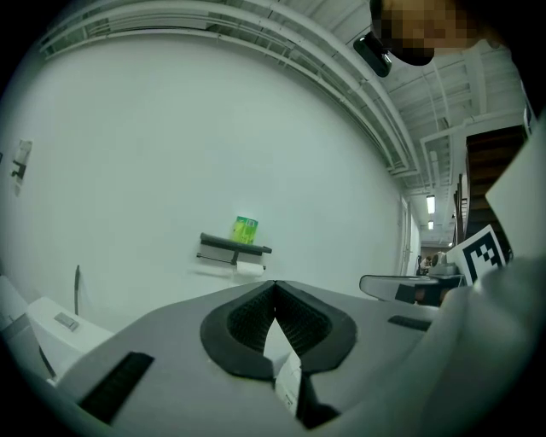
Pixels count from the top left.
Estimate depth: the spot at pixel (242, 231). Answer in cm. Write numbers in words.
Fifty centimetres.

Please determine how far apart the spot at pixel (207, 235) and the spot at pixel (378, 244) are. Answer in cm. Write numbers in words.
One hundred sixty-six centimetres.

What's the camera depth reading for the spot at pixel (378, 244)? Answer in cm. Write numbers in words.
One hundred twenty-three centimetres.

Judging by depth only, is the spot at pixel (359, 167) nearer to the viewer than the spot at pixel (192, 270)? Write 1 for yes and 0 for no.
0

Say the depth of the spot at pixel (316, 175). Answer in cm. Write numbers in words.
Eighty-one centimetres.

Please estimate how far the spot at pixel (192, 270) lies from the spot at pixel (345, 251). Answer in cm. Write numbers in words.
One hundred one centimetres.

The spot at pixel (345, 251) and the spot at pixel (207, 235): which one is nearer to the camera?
The spot at pixel (207, 235).

